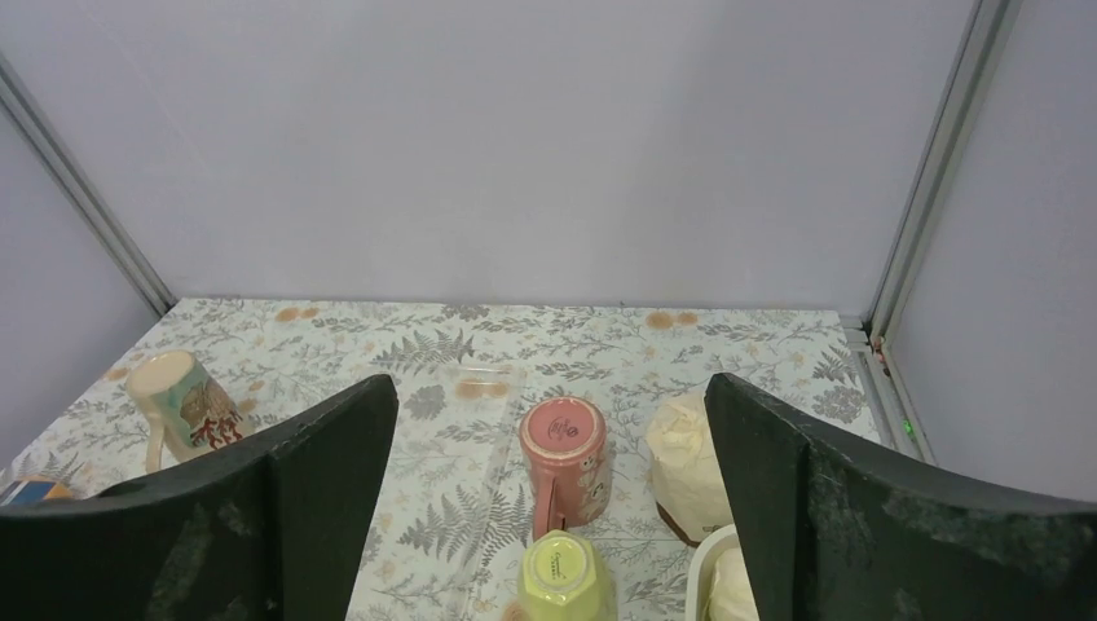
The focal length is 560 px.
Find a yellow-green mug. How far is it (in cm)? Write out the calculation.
Pixel: (559, 575)
Endpoints: (520, 575), (609, 575)
Size in the image = 609 - 520 = 89 px
Real size ≈ 7.3 cm
Depth = focal length × real size / size in the image = 560 × 7.3 / 89 = 45.9 cm
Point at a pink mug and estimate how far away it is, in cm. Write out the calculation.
Pixel: (565, 458)
Endpoints: (529, 469), (608, 458)
Size in the image = √((608 - 529)² + (469 - 458)²) = 80 px
Real size ≈ 7.8 cm
Depth = focal length × real size / size in the image = 560 × 7.8 / 80 = 54.6 cm
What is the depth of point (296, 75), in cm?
70.2
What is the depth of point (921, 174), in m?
0.655
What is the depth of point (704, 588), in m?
0.465
